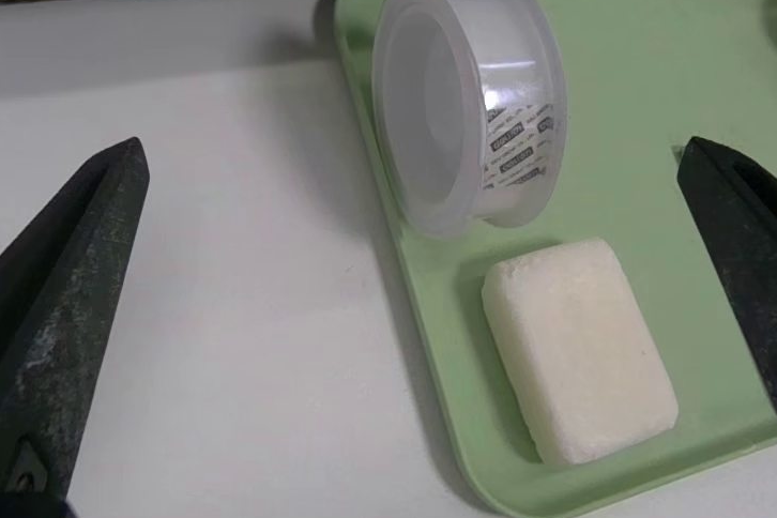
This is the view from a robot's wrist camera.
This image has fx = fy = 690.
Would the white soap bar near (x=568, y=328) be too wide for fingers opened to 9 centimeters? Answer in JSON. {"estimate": false}
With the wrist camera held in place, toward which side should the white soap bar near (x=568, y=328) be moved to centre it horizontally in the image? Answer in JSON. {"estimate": "left"}
